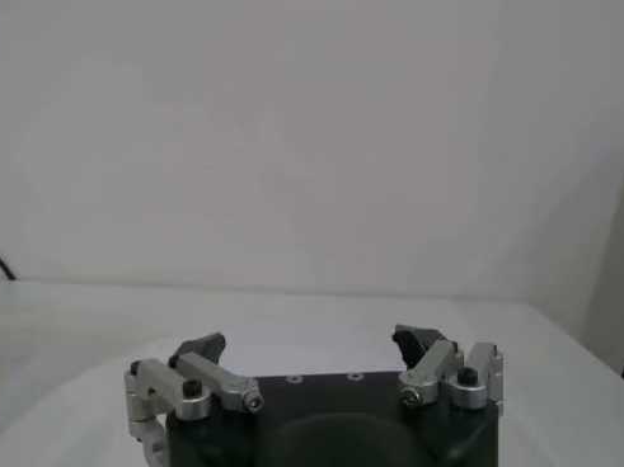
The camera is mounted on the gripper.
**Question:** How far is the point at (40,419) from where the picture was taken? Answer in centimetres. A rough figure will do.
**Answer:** 25 centimetres from the camera.

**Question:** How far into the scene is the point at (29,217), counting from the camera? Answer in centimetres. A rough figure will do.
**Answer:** Maybe 57 centimetres.

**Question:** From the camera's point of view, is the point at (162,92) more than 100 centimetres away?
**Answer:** Nope

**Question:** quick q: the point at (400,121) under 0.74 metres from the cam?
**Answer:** Yep

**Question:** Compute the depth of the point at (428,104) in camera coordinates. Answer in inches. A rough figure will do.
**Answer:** It's 20 inches away.

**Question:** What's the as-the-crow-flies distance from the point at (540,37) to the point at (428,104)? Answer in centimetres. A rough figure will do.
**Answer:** The distance is about 14 centimetres.

